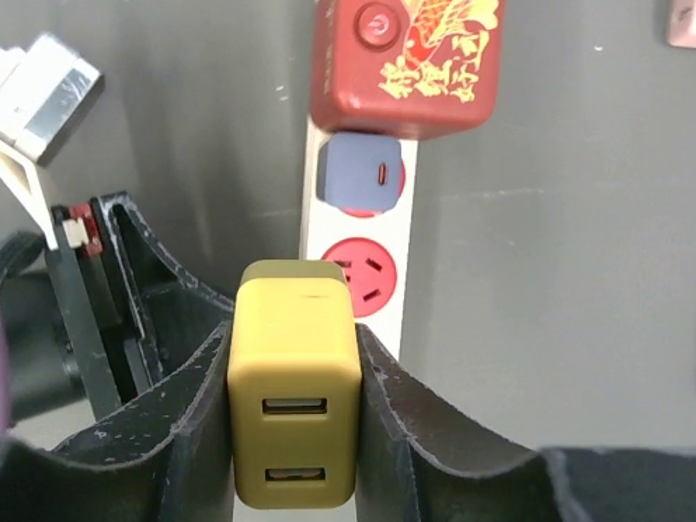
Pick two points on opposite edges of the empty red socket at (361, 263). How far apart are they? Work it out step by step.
Real span ≈ 3.4 cm
Edges: (347, 238), (384, 306)
Span in the image = √((384 − 347)² + (306 − 238)²) = 77 px
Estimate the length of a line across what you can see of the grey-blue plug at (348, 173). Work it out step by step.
Real span ≈ 3.4 cm
Edges: (317, 171), (404, 178)
Span in the image = √((404 − 317)² + (178 − 171)²) = 87 px
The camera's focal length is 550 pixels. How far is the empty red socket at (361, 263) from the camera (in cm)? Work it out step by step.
Depth = focal length × real span ÷ span in the image = 550 × 3.4 ÷ 77 = 24.3 cm
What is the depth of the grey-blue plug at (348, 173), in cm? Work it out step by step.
Depth = focal length × real span ÷ span in the image = 550 × 3.4 ÷ 87 = 21.5 cm
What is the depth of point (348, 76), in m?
0.181
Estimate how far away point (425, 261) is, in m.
0.276
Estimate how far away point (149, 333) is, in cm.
20.4
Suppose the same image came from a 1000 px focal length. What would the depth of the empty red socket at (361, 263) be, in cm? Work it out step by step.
Depth = focal length × real span ÷ span in the image = 1000 × 3.4 ÷ 77 = 44.2 cm
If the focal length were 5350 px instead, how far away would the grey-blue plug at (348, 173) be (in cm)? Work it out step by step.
Depth = focal length × real span ÷ span in the image = 5350 × 3.4 ÷ 87 = 209.1 cm
